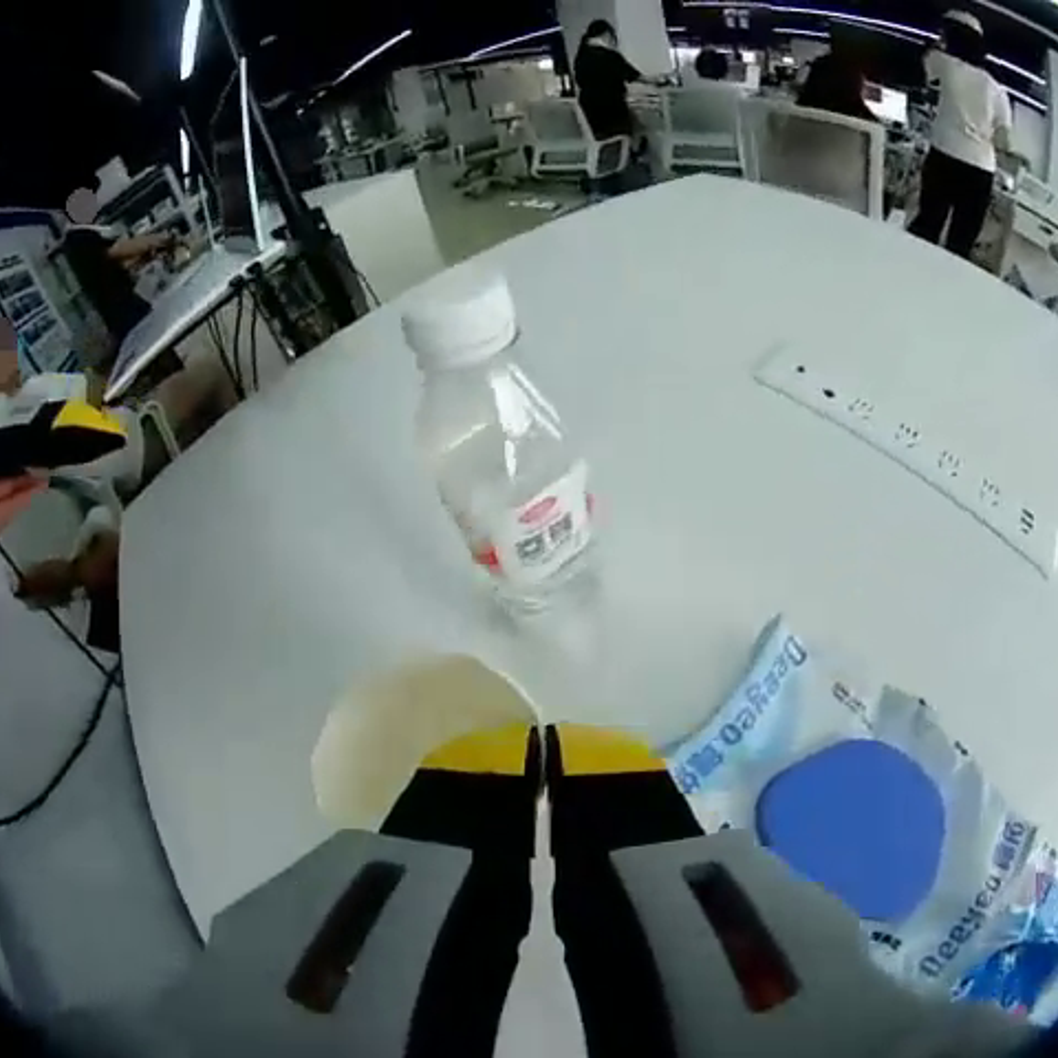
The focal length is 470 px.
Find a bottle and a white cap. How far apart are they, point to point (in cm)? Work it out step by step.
Bottle: at (510, 474), depth ≈ 15.0 cm
White cap: at (459, 320), depth ≈ 11.5 cm
Difference across the image ≈ 4.1 cm
Depth difference = 15.0 − 11.5 = 3.5 cm
Distance = √(difference across the image² + depth difference²) = √(4.1² + 3.5²) = 5.4 cm
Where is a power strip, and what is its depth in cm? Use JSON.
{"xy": [783, 373], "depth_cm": 32.2}
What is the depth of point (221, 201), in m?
0.44
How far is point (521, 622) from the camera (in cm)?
24.6
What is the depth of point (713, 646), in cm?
21.4
